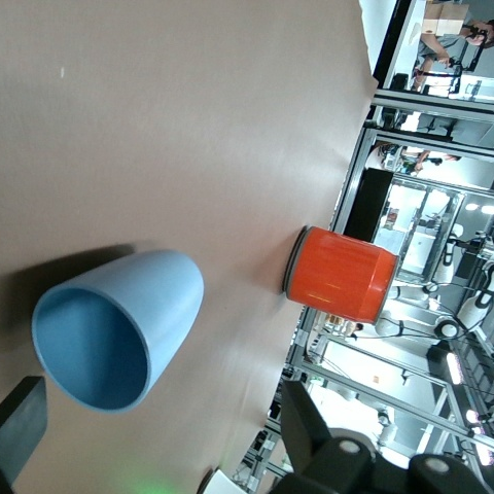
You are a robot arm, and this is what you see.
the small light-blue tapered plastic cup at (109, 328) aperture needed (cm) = 7.5
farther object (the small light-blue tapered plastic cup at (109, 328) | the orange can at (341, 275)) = orange can
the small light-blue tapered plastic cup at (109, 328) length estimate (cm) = 10.5
